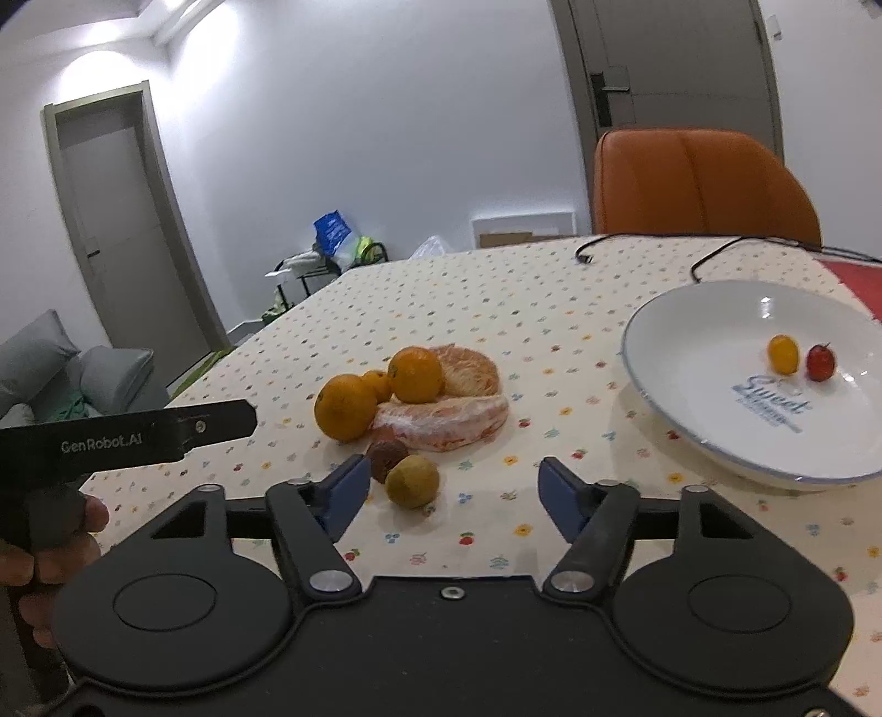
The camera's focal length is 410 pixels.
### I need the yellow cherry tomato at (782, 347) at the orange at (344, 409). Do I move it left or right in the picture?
left

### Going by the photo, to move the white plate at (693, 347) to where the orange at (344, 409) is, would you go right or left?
left

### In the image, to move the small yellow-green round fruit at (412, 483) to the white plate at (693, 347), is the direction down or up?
up

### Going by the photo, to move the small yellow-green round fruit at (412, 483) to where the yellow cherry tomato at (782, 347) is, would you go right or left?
right

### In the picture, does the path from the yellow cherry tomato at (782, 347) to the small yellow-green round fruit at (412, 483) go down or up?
down

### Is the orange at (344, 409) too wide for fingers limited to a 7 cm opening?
no

